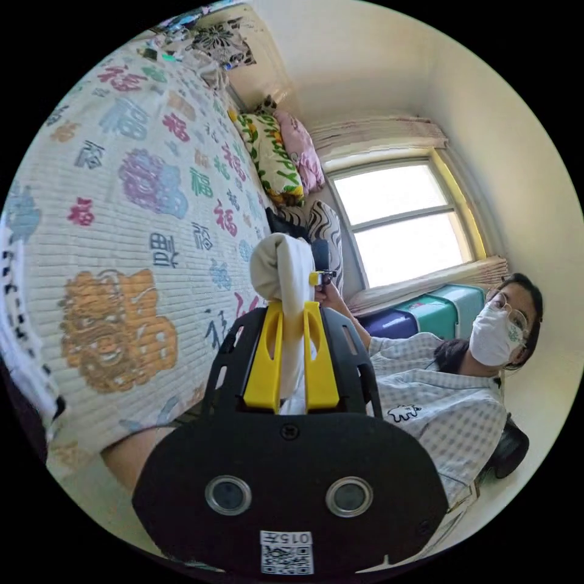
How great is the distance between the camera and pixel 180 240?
1.017 feet

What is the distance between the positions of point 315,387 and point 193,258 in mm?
379

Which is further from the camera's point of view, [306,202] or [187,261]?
[306,202]

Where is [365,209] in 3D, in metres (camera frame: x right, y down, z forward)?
(0.853, -1.071, 1.795)

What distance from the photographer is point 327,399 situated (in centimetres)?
6.1

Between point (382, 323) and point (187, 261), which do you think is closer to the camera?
point (187, 261)

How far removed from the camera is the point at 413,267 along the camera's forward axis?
1692 millimetres

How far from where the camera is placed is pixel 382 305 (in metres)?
1.390

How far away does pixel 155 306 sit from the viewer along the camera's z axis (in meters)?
0.230

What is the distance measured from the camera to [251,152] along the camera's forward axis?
3.337 ft

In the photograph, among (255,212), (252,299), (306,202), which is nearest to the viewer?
(252,299)

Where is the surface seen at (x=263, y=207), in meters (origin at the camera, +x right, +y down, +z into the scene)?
(-0.204, -0.588, 1.000)

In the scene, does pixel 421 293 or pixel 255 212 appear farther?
pixel 421 293

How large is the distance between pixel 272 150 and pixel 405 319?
64.42 inches

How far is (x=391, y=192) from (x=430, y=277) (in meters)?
1.178

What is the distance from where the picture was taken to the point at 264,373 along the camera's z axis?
0.072 metres

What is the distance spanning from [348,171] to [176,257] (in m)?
2.315

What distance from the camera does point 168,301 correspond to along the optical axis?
0.848 ft

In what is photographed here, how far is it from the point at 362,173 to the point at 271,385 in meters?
2.540

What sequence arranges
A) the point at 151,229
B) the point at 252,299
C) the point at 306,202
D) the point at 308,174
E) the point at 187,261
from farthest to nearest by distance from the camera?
the point at 306,202 → the point at 308,174 → the point at 252,299 → the point at 187,261 → the point at 151,229

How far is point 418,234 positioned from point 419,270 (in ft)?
1.449

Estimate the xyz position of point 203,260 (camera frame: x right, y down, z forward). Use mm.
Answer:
(-216, -89, 366)

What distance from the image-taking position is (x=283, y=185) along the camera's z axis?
3.689 ft
